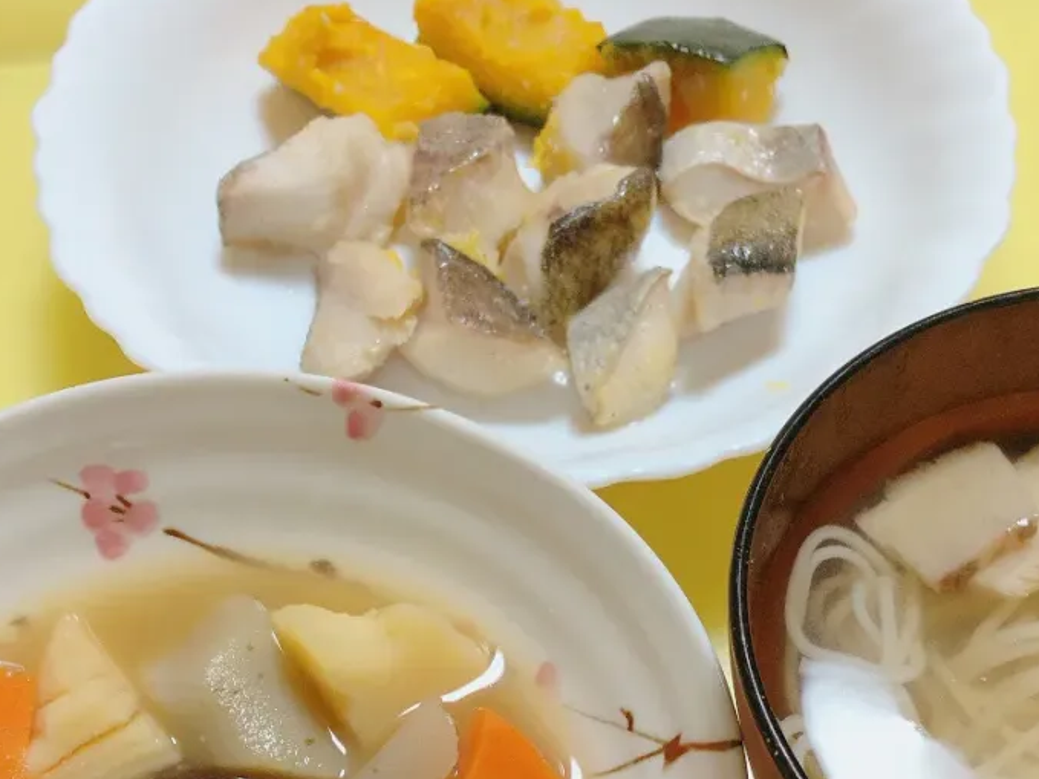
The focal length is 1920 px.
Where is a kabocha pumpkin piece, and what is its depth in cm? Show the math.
Pixel: (366, 71)
Opposite edges: (271, 40), (484, 110)
Span in the image = sqrt((484 - 271)^2 + (110 - 40)^2) = 224 px
Physical span ≈ 4.3 cm
Depth = focal length * physical span / span in the image = 1920 * 4.3 / 224 = 36.9 cm
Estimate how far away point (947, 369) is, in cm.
27.3
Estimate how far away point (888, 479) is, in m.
0.281
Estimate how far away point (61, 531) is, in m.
0.283
